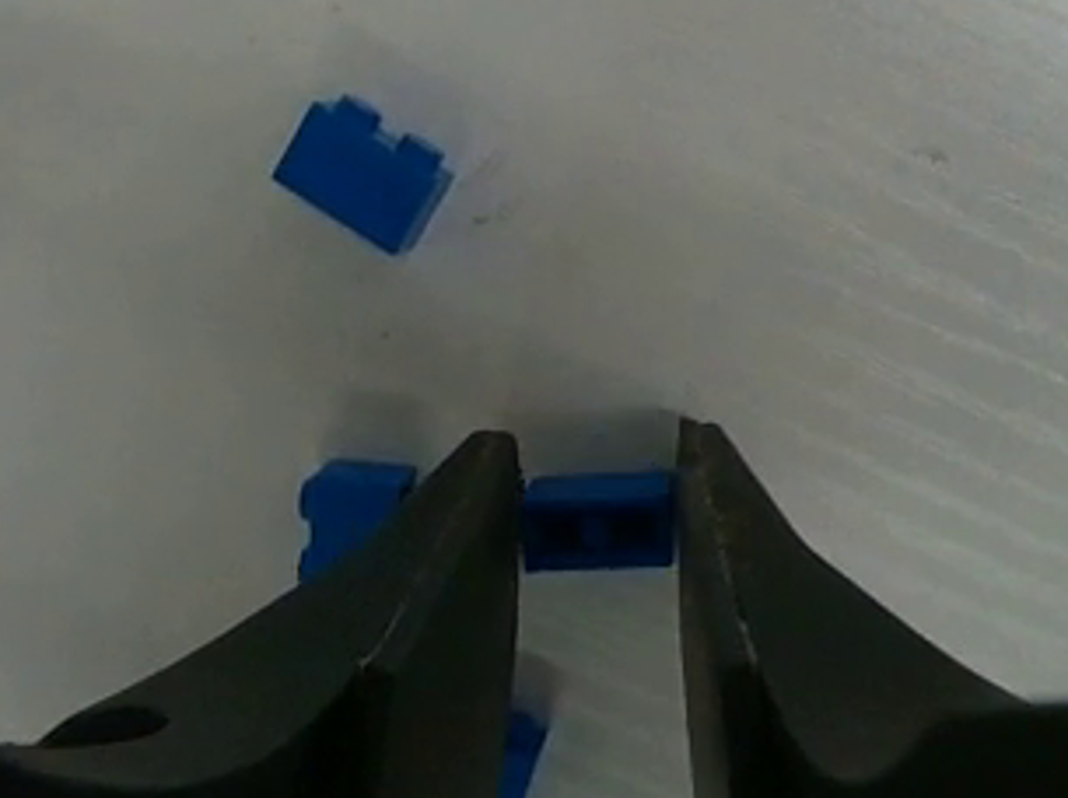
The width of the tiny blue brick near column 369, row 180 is 1 centimeter.
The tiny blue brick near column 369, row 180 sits 15 centimeters from the camera.
